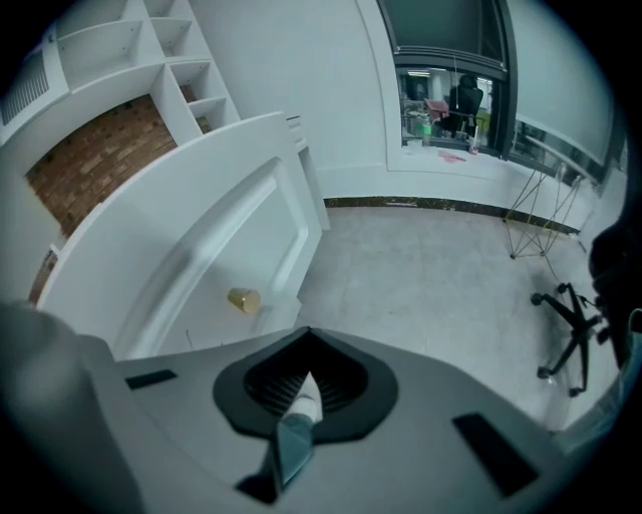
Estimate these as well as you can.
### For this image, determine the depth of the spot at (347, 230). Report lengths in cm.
Maybe 101.4 centimetres.

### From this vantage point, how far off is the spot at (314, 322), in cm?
I'd say 70.9 centimetres.

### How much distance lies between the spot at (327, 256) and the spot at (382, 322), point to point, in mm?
About 486 millimetres, straight-line.

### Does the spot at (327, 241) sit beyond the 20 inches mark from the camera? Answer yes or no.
yes

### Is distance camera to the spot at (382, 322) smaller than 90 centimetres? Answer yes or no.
yes

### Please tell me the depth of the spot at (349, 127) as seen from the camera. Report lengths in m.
Approximately 0.741 metres.

